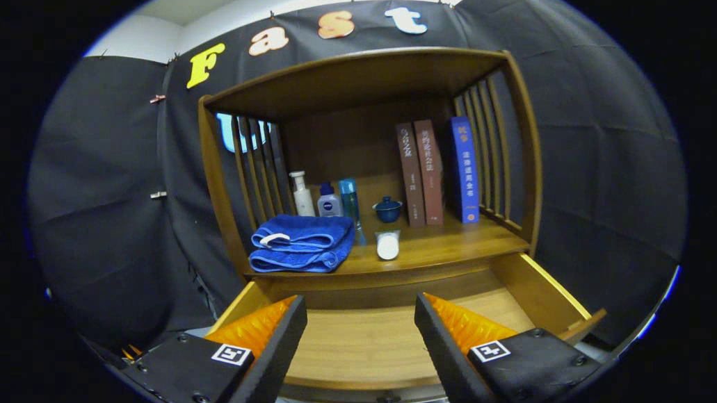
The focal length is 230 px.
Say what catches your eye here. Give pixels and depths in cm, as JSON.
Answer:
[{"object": "folded blue towel", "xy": [303, 243], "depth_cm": 38.2}, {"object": "white pump bottle", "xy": [301, 194], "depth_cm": 55.1}, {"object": "small white jar", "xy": [387, 244], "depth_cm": 37.3}, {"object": "countertop", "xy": [446, 244], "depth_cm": 39.0}, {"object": "blue lidded cup", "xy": [389, 209], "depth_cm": 54.8}, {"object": "small blue-capped bottle", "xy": [329, 201], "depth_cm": 57.3}]

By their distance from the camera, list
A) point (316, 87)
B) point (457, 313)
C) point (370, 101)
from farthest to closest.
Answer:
point (370, 101)
point (316, 87)
point (457, 313)

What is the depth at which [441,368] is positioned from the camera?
0.070m

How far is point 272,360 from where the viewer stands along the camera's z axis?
0.219 feet

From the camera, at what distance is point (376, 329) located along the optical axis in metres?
0.345

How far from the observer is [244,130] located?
18.41 inches

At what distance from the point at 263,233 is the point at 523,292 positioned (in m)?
0.494

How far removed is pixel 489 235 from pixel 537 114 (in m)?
0.751

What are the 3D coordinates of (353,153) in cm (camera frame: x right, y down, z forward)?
(-1.4, -15.8, 64.4)

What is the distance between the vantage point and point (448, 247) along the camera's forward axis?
37.9 centimetres

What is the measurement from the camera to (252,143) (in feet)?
1.557

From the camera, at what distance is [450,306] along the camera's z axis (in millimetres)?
110

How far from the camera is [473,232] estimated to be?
16.45 inches

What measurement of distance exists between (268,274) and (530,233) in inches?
18.37

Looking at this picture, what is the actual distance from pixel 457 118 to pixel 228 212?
50.6cm

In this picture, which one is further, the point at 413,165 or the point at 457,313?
the point at 413,165

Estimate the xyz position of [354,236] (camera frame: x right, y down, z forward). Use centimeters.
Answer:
(-0.9, 8.7, 48.7)
